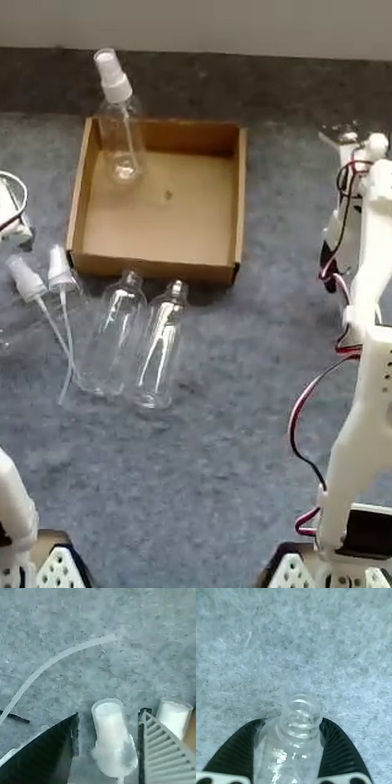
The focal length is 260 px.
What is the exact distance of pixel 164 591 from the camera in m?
0.15

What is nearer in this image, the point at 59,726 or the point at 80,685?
the point at 59,726

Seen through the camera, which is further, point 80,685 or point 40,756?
point 80,685

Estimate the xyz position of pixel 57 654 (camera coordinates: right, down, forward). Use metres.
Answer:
(-0.023, -0.018, 0.153)

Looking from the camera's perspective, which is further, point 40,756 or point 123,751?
point 123,751

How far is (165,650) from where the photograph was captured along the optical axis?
0.15 metres

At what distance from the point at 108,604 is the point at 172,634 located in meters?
0.04

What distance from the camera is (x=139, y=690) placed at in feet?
0.52

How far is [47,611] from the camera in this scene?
147 mm

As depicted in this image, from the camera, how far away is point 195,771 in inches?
3.57

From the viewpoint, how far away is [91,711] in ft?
0.53

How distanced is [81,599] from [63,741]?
0.08 meters

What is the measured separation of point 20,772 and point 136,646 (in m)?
0.10

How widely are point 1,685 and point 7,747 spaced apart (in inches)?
1.58

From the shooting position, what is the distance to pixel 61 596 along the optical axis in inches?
5.76

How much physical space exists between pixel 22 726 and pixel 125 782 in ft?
0.25

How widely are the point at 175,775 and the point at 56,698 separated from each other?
0.291ft

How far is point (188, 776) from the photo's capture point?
3.50 inches

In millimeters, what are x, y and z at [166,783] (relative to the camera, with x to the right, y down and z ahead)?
(22, 31, 86)

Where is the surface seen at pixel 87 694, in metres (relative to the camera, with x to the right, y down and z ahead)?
(-0.007, 0.005, 0.159)

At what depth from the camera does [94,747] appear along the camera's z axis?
156 millimetres
